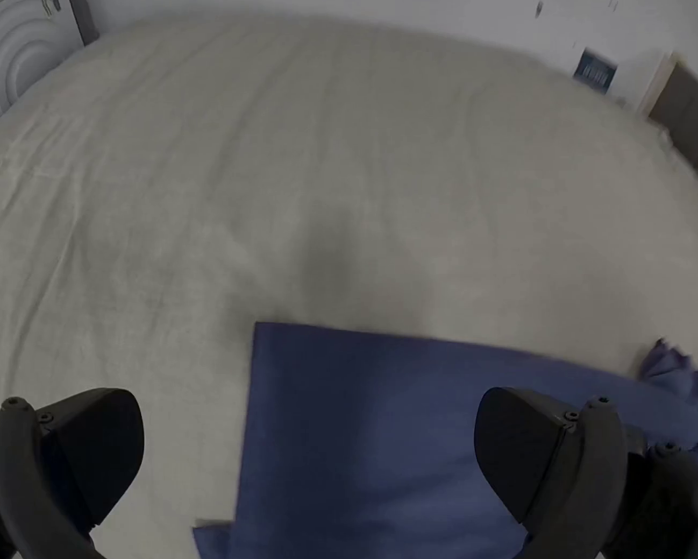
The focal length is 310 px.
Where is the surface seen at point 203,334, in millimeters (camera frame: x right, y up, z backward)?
(-115, -47, -223)

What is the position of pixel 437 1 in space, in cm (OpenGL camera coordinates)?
(29.5, 79.0, -61.5)

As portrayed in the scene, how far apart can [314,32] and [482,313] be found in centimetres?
69.0

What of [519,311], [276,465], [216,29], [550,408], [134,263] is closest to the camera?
[550,408]

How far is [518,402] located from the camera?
73 millimetres

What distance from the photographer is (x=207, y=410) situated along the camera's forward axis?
0.199 m

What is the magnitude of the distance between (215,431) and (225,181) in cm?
23.9

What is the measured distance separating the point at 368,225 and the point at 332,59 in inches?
15.53

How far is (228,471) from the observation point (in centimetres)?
18.3

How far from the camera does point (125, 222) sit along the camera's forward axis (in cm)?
25.4

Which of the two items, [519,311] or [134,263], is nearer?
[134,263]

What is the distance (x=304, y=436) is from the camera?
202 millimetres

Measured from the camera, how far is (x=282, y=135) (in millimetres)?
330

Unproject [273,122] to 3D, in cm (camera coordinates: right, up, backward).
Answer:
(-9.2, 19.8, -34.2)

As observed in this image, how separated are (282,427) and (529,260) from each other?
28.6 centimetres

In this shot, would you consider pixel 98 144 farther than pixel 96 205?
Yes

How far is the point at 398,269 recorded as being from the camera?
0.270 m

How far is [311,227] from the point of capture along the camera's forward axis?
277 mm

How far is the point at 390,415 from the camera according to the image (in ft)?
0.709

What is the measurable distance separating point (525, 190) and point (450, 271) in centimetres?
18.0

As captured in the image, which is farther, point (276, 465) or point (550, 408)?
point (276, 465)

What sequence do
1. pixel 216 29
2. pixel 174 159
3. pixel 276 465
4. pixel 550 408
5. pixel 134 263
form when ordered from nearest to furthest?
pixel 550 408 → pixel 276 465 → pixel 134 263 → pixel 174 159 → pixel 216 29

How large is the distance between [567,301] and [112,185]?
0.528 meters
